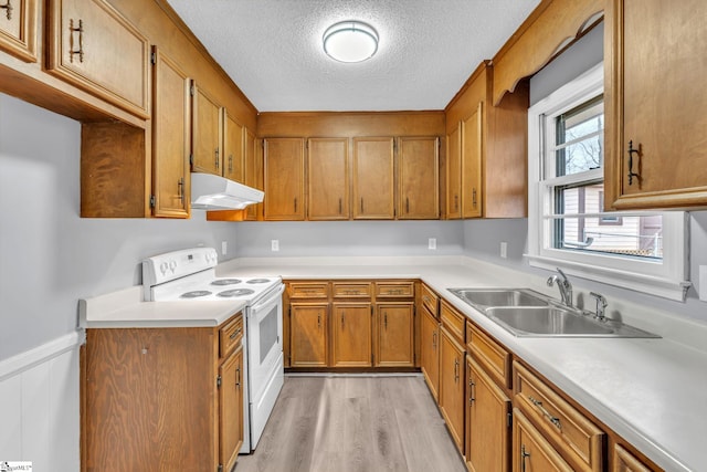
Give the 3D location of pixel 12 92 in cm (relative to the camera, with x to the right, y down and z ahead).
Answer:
(-119, -50, 116)

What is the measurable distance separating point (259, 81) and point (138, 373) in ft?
6.74

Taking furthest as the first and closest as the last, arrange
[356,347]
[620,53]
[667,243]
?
1. [356,347]
2. [667,243]
3. [620,53]

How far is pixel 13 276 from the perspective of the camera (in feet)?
4.06

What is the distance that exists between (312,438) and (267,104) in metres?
2.66

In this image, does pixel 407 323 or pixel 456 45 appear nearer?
pixel 456 45

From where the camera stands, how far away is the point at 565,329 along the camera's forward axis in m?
1.67

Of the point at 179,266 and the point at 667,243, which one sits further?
the point at 179,266

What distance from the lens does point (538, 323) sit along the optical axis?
69.4 inches

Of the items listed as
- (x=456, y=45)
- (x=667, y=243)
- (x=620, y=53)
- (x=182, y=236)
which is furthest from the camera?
(x=182, y=236)

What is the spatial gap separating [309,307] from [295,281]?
26 cm

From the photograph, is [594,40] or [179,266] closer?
[594,40]

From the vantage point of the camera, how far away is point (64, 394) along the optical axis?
1.43 m

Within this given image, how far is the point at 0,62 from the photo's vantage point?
0.89m

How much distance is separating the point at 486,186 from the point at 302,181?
170 centimetres

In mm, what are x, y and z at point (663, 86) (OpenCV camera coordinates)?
(837, -403, 900)

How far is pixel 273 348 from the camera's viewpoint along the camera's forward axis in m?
2.47

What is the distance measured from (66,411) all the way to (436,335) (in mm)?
2050

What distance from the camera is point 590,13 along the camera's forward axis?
4.32 feet

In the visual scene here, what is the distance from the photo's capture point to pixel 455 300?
1.91 metres

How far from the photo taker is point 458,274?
290 cm

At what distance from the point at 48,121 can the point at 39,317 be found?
798mm

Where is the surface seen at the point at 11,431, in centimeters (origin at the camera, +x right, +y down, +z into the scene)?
(-125, 71, 121)
